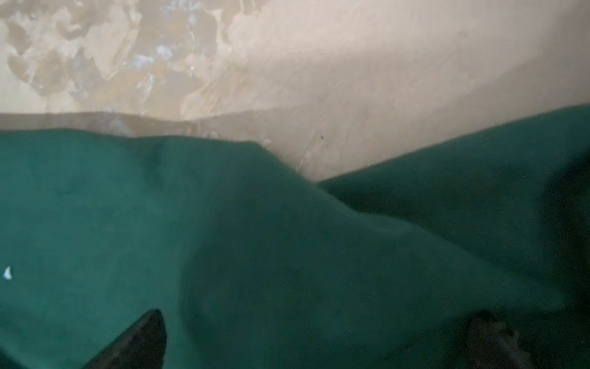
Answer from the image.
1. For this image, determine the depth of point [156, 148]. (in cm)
12.3 centimetres.
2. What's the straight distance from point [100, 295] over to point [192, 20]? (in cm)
10.7 centimetres.
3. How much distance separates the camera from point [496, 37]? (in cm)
9.6 centimetres.
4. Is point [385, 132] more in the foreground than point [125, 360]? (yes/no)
No.
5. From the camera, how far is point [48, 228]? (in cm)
13.7 centimetres.
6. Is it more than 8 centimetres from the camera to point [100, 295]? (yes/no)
Yes.
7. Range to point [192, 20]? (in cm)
12.3 centimetres.
